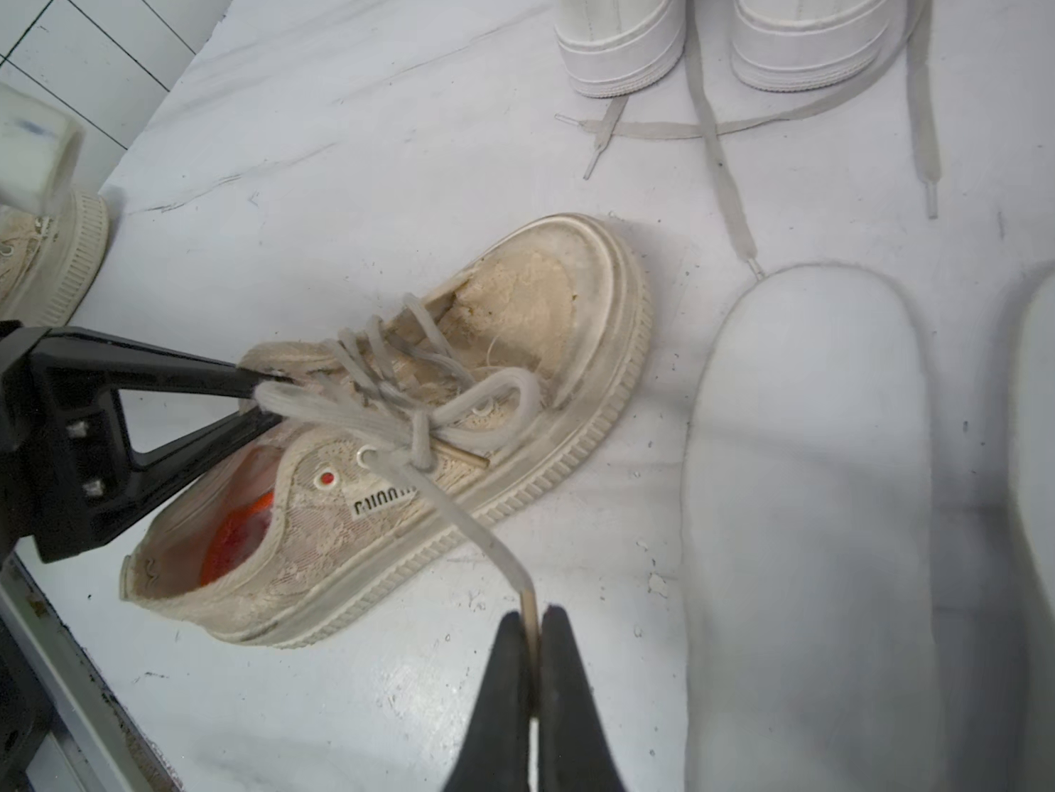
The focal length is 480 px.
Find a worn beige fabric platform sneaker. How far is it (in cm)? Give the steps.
Location: (475, 393)
Edge pixels: (129, 599), (637, 262)
Apparent span = √((637 − 129)² + (599 − 262)²) = 610 px
Physical span ≈ 23.7 cm
Depth = focal length × physical span / apparent span = 480 × 23.7 / 610 = 18.6 cm
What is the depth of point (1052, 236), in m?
0.194
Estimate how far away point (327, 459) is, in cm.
19.0
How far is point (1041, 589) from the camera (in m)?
0.141
